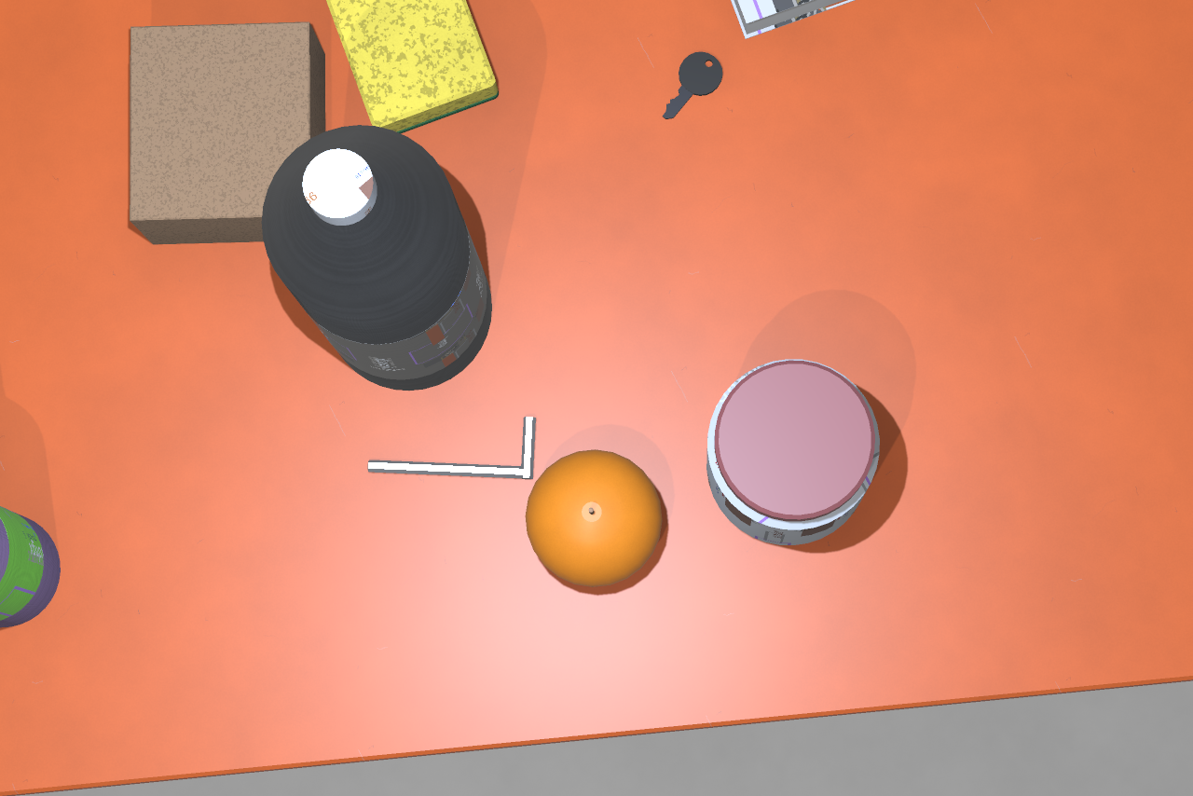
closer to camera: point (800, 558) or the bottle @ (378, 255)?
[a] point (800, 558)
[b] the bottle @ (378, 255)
b

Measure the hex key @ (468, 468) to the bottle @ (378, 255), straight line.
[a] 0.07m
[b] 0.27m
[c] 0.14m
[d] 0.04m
b

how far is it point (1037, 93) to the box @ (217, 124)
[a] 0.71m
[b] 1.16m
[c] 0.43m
c

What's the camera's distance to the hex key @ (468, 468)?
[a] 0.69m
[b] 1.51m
b

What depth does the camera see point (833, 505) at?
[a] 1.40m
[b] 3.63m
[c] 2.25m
a

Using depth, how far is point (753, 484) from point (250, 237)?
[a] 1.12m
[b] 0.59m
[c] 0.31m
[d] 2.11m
c

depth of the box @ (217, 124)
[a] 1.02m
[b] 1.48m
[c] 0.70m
b

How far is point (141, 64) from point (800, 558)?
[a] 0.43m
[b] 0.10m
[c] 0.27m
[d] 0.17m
a

